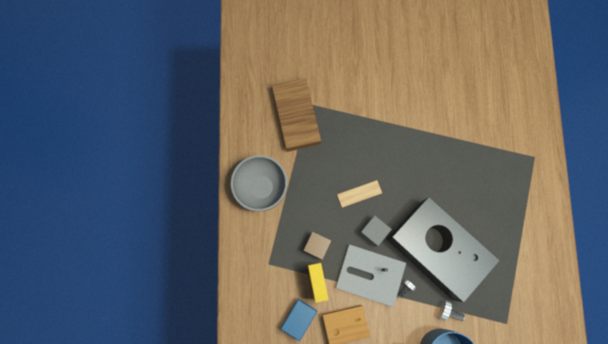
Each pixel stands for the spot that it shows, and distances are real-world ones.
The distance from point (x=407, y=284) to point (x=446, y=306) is 65 millimeters.
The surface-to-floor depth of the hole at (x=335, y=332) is 6 millimeters.
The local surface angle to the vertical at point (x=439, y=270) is 90 deg.
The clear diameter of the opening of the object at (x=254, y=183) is 81 millimeters.
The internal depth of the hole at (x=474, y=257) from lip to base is 10 millimeters.
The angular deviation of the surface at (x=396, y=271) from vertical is 90 deg.
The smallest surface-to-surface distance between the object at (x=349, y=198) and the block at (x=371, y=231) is 31 millimeters.
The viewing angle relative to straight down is 11 deg.
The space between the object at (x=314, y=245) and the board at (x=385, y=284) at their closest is 29 millimeters.
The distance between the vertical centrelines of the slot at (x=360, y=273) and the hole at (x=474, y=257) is 165 millimeters.
